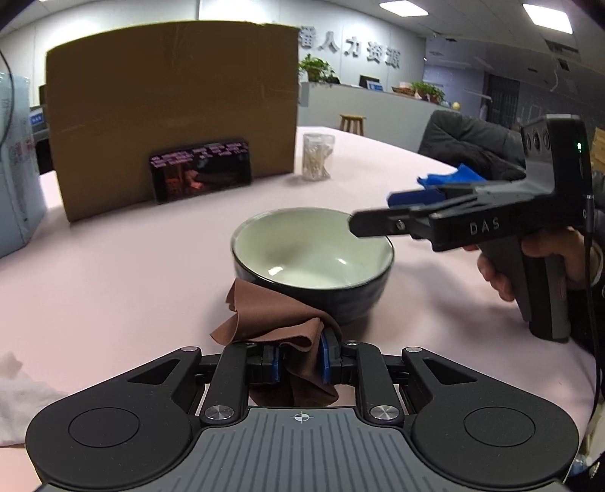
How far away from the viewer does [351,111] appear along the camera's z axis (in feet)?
8.86

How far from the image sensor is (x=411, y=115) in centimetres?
272.5

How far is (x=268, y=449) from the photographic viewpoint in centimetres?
4.8

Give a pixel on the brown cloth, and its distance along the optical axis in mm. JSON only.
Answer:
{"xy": [272, 322], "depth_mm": 112}

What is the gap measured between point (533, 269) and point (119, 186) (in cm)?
49.6

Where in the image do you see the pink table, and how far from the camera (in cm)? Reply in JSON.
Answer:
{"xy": [113, 273], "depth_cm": 23.5}

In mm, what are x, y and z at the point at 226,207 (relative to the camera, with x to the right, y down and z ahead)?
(-103, -71, 363)

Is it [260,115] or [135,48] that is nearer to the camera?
[135,48]

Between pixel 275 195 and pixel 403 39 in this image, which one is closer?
pixel 275 195

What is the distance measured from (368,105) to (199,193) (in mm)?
2901

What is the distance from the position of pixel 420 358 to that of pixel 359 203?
326 mm

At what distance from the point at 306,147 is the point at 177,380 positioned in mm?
439

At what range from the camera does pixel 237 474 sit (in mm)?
41

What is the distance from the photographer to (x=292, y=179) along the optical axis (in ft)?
1.53

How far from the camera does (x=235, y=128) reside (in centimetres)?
39.8

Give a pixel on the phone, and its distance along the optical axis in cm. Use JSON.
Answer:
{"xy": [200, 170], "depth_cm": 38.6}

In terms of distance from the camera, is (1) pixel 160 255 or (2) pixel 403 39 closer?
(1) pixel 160 255

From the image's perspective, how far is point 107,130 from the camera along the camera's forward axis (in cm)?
29.2

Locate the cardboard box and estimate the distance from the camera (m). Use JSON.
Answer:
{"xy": [170, 110], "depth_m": 0.330}

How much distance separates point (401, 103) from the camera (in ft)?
8.73

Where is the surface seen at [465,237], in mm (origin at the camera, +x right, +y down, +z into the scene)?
(89, -13, 137)
